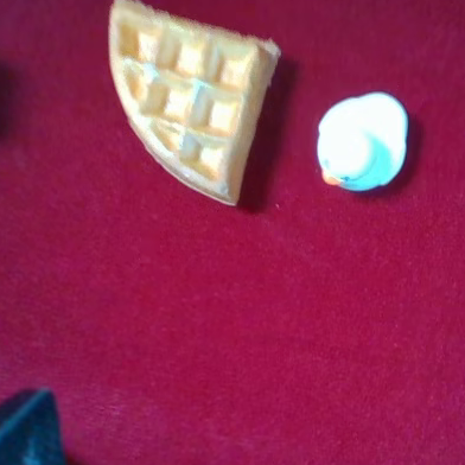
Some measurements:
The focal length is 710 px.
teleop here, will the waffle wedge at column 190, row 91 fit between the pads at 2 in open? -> no
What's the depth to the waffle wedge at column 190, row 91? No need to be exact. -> The camera is 36 cm from the waffle wedge at column 190, row 91.
